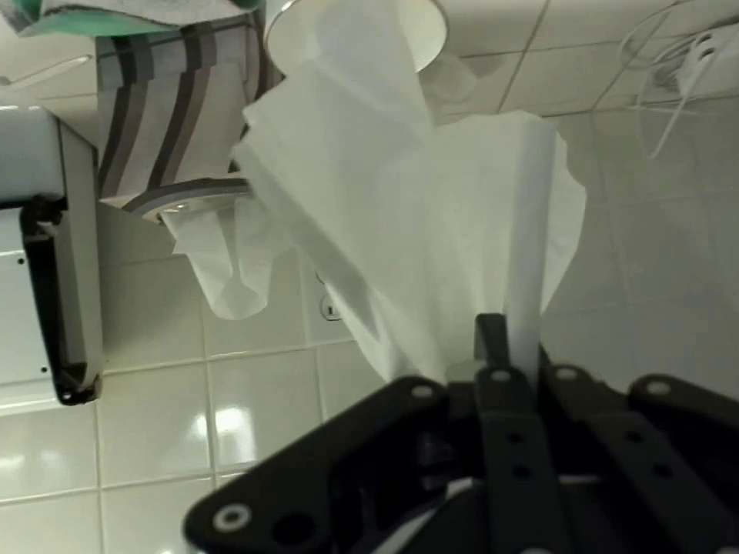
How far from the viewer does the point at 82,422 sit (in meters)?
0.61

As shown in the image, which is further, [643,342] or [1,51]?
[643,342]

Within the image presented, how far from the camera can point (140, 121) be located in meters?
0.36

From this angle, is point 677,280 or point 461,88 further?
point 677,280

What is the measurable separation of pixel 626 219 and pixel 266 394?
17.14 inches

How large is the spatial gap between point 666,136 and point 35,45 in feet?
1.98

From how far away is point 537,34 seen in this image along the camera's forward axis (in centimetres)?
47.2

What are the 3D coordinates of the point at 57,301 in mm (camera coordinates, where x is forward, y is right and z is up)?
(502, -267, -21)

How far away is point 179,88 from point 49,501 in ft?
1.55

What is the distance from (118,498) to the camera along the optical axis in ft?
1.96

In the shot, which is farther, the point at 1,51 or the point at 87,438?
the point at 87,438

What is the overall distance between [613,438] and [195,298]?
0.56m

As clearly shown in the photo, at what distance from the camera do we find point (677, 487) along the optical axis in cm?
8.1

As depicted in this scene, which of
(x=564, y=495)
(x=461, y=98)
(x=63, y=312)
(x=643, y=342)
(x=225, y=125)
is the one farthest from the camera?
(x=643, y=342)

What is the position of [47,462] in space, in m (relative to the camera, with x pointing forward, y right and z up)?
(0.606, -0.333, -0.192)

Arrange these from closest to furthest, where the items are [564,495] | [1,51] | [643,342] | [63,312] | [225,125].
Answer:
[564,495] < [225,125] < [1,51] < [63,312] < [643,342]

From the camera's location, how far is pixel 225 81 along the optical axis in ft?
1.18

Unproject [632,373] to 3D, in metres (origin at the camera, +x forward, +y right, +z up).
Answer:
(0.595, 0.285, -0.105)

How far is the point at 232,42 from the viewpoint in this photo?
0.36 m

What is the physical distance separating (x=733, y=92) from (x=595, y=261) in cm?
25.3

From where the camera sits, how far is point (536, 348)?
0.14 m

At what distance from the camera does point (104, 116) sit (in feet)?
1.19

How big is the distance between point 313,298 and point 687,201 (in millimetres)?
427
